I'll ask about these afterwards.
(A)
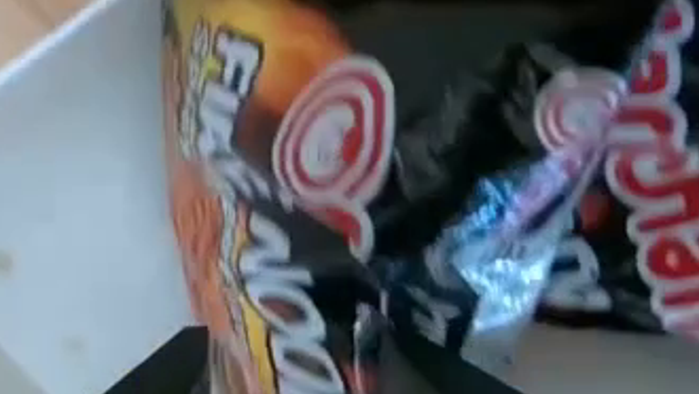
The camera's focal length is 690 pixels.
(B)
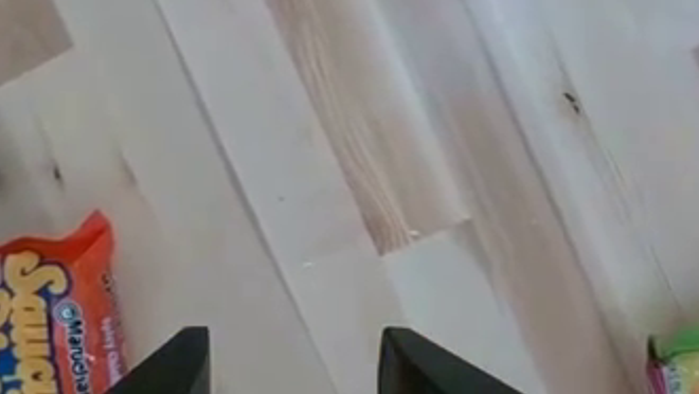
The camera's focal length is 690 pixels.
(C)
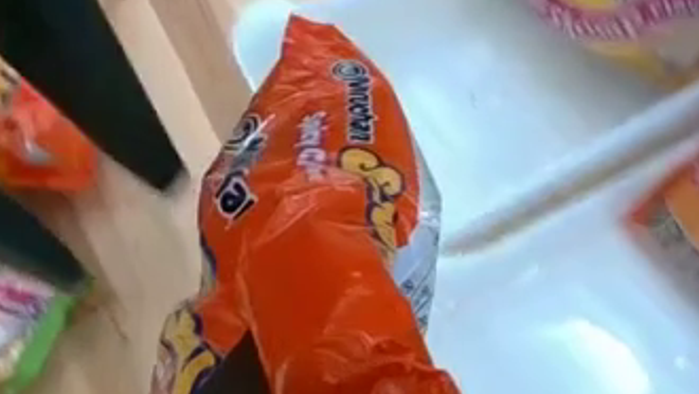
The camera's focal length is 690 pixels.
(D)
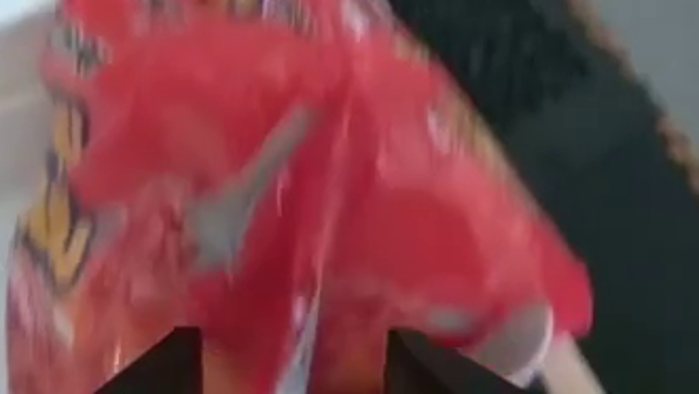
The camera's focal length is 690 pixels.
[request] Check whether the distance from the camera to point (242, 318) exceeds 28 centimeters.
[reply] No.
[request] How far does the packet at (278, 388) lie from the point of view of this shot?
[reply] 13.4 centimeters.
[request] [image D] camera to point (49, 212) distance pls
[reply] 13.9 centimeters.
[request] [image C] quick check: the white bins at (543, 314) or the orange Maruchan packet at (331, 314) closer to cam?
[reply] The orange Maruchan packet.
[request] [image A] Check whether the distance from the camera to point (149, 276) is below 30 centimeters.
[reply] Yes.
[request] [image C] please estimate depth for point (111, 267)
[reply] 38.0 centimeters.
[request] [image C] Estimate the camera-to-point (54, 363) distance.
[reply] 36.7 centimeters.
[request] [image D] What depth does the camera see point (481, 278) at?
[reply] 15.8 centimeters.
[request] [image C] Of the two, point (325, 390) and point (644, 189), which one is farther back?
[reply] Point (644, 189).
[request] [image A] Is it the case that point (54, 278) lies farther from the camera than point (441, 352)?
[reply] Yes.
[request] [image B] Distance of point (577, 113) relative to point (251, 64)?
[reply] 14.4 centimeters.
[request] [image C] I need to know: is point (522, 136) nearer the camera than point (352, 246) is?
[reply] No.
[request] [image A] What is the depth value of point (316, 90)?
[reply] 10.9 centimeters.
